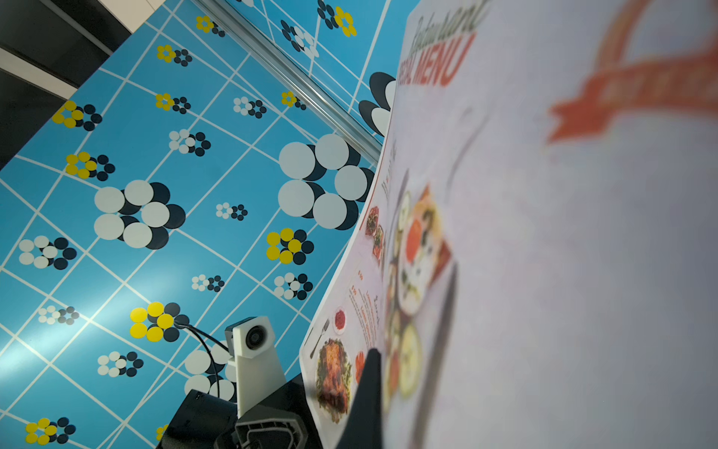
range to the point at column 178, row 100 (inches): 19.7
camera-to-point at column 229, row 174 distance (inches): 20.7
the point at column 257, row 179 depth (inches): 21.2
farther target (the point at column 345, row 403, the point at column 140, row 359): point at column 140, row 359
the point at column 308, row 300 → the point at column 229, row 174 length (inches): 12.1
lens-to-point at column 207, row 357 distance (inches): 20.7
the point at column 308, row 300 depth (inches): 22.5
